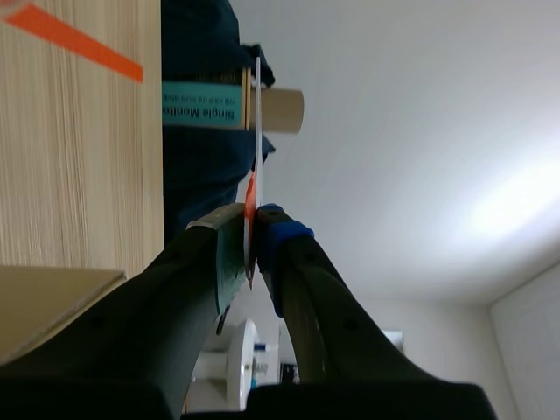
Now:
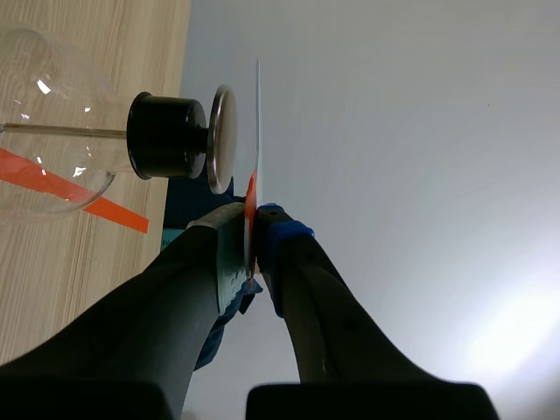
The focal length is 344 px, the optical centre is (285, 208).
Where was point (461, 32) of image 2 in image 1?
out of view
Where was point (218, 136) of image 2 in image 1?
moved
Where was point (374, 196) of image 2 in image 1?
[400, 46]
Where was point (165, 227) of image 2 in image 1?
[165, 80]
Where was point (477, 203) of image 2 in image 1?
[519, 53]
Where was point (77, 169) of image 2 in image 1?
out of view
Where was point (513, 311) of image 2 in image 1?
[529, 175]
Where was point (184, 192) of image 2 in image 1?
[181, 36]
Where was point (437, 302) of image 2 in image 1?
[453, 165]
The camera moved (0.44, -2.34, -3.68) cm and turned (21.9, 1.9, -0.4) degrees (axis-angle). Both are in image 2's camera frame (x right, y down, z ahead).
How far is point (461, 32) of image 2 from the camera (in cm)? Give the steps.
Same point in image 1: out of view, so can't triangulate
Estimated depth: about 84.4 cm
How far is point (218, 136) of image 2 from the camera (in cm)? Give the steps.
Same point in image 1: it moved, so can't triangulate
Estimated depth: about 14.3 cm
